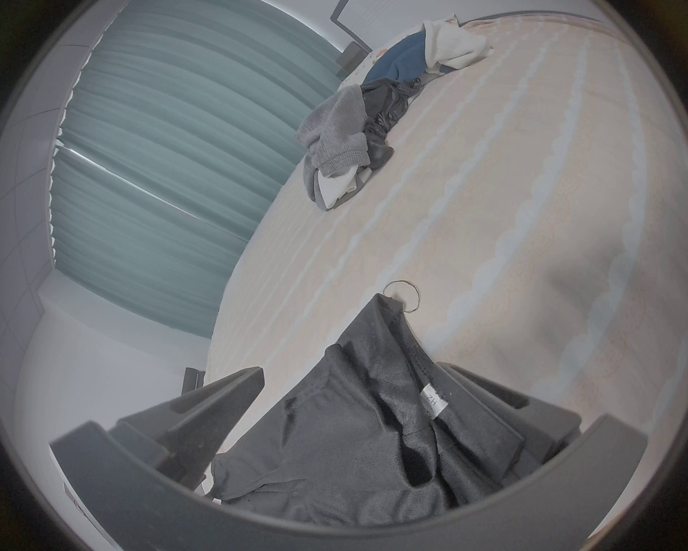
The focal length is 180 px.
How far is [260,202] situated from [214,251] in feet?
2.025

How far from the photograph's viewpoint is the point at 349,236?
260mm

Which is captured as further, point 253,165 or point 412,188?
point 253,165

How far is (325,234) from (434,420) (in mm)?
294

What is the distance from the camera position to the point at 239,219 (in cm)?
139.4

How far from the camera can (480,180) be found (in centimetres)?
13.4

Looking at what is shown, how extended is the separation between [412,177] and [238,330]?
635mm

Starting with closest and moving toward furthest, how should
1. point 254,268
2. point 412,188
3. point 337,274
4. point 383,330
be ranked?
1. point 383,330
2. point 412,188
3. point 337,274
4. point 254,268

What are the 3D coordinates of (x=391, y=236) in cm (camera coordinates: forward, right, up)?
(19.8, 5.2, 4.3)

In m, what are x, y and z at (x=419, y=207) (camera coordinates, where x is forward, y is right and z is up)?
(0.182, 0.080, 0.072)

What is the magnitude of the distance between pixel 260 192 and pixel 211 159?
1.515 feet

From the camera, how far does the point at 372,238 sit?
0.221 m

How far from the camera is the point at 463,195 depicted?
0.145 meters

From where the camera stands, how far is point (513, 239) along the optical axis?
10.2cm

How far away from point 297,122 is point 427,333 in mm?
1594

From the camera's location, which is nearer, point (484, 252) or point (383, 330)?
point (484, 252)

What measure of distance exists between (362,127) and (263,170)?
1294 millimetres

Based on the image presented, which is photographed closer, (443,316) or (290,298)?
(443,316)

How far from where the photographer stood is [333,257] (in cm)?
27.1

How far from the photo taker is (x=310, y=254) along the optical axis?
1.091 ft

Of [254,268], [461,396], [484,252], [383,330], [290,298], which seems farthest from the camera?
[254,268]

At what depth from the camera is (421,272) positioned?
0.507 ft

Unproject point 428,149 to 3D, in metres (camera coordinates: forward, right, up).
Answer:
(0.202, 0.111, 0.165)
